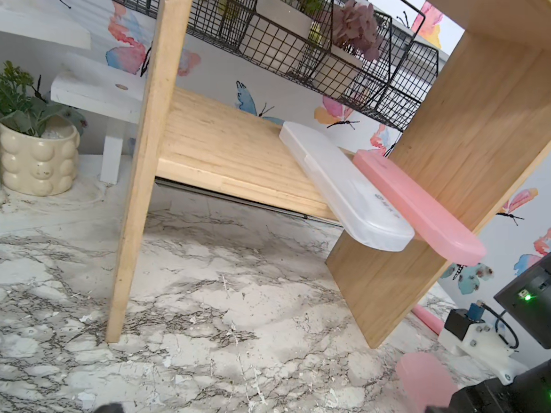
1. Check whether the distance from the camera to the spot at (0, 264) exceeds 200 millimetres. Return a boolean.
True
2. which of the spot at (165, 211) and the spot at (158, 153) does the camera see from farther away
spot at (165, 211)
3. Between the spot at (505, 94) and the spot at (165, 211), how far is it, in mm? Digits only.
510
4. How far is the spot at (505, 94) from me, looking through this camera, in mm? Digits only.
397
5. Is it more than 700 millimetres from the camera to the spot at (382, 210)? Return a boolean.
False
